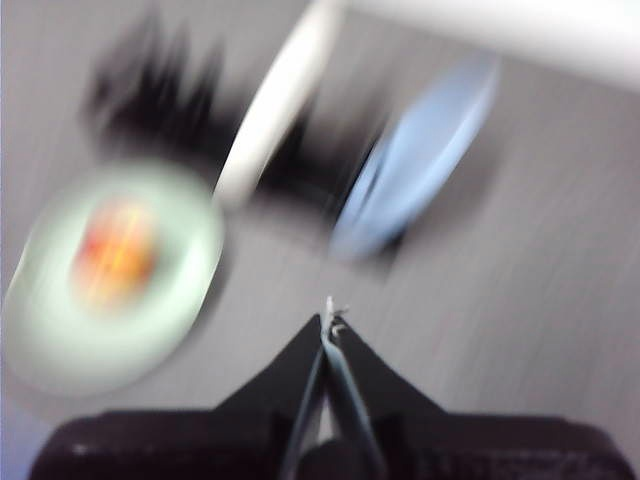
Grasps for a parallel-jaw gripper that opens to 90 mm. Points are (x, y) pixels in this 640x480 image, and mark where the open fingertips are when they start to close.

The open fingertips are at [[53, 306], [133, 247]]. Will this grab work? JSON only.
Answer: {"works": false, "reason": "finger_hits_object"}

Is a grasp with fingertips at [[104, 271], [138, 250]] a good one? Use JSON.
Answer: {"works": false, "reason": "too_narrow"}

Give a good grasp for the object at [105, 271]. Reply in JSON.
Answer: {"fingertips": [[76, 287], [162, 236]]}

